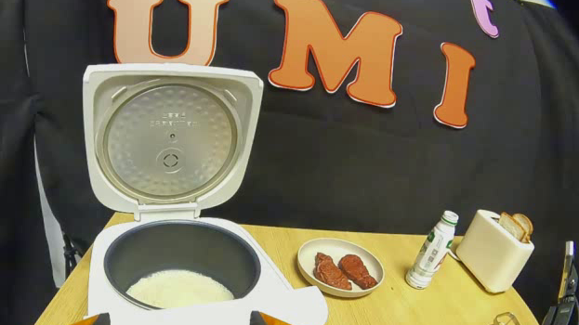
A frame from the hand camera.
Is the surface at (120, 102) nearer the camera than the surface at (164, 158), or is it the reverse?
surface at (120, 102)
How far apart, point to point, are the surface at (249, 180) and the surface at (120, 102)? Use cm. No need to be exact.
53
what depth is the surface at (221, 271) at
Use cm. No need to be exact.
42
